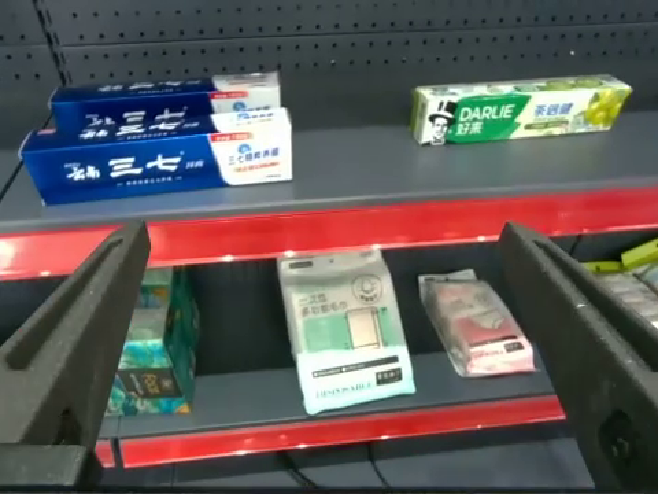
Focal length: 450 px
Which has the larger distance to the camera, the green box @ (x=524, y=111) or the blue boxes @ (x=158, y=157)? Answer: green box
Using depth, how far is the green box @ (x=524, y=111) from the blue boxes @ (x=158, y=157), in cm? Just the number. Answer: 36.8
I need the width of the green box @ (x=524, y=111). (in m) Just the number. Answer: 0.061
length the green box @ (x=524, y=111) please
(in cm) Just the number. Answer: 22.7
